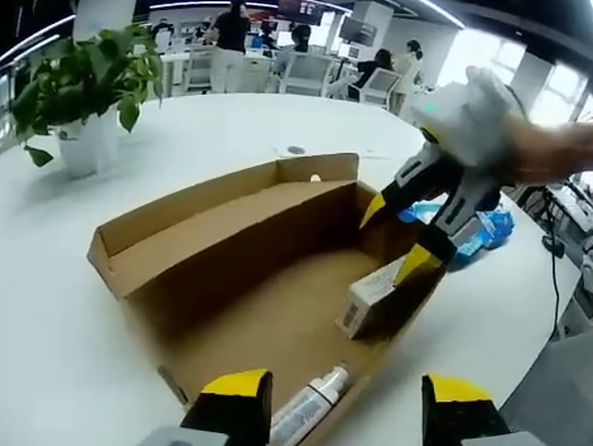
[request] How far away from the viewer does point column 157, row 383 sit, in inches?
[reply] 7.4 inches
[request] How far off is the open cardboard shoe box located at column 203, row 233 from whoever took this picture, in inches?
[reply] 9.9 inches
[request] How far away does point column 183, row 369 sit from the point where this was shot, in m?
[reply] 0.202 metres
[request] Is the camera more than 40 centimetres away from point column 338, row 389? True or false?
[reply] false
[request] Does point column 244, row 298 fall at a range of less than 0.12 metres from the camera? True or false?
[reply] false
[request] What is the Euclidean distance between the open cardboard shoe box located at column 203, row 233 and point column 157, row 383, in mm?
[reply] 151 millimetres
